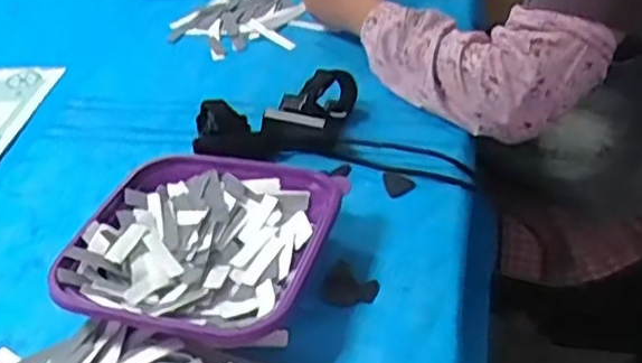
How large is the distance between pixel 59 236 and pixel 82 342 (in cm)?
14.0

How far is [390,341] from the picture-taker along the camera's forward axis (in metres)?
0.508

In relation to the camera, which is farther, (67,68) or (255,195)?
(67,68)

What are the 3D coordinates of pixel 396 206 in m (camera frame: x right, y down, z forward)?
(0.064, 0.022, 0.624)

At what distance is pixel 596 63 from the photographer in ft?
2.300

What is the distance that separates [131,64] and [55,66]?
8.9 centimetres

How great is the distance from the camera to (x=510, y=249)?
0.812 metres

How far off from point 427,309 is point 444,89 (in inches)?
10.09

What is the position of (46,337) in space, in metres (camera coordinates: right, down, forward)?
(-0.200, 0.113, 0.529)

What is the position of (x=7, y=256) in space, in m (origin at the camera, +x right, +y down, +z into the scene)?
(-0.260, 0.062, 0.603)

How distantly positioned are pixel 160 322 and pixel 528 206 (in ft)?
1.533

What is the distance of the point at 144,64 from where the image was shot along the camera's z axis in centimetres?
89.0

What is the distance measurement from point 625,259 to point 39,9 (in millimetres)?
845

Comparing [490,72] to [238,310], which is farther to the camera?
[490,72]

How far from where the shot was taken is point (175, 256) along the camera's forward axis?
561 millimetres

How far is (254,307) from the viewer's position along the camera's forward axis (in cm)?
52.2

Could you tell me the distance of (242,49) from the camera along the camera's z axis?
0.876 meters

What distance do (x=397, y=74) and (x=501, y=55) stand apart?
0.375ft

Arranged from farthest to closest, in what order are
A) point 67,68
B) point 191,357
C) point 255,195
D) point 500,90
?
point 67,68 > point 500,90 > point 255,195 > point 191,357

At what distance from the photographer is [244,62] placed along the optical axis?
2.799ft

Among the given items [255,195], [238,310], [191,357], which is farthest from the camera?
[255,195]

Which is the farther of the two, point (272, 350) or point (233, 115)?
point (233, 115)

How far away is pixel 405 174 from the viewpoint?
2.184ft
